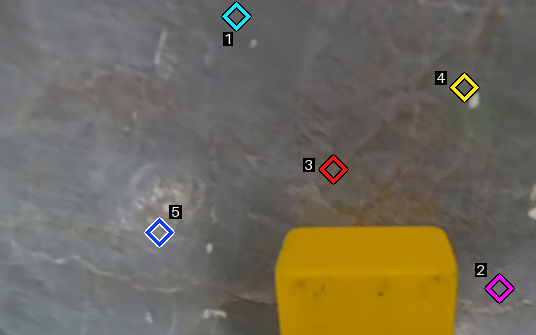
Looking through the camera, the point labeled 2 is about 7.1 cm away.
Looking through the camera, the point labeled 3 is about 7.2 cm away.
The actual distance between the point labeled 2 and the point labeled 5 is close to 6.7 cm.
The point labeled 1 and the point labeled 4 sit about 3.8 cm from each other.
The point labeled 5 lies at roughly 8.3 cm from the camera.
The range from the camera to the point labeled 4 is 6.3 cm.
